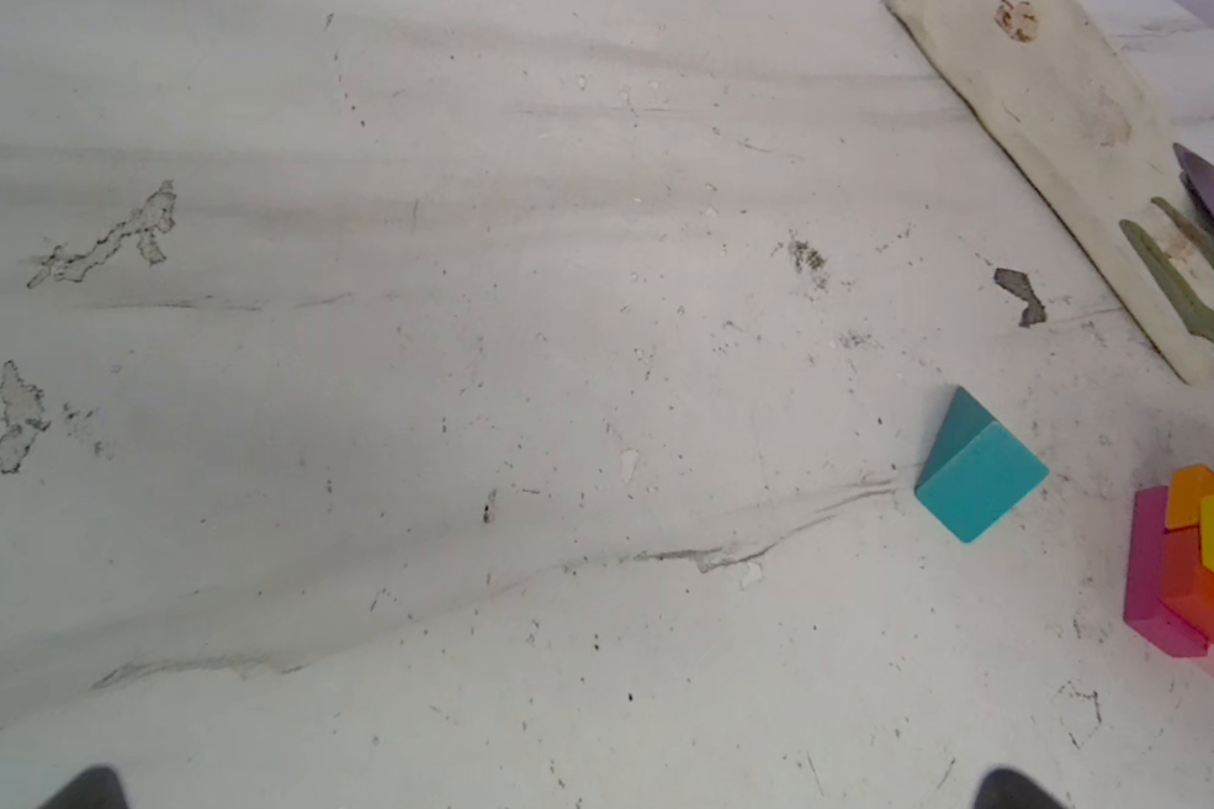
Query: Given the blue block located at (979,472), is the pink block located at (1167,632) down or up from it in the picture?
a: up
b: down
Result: b
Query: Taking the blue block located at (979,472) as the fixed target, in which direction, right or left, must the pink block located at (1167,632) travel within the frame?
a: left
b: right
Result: a
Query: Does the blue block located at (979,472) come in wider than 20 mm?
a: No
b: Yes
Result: b
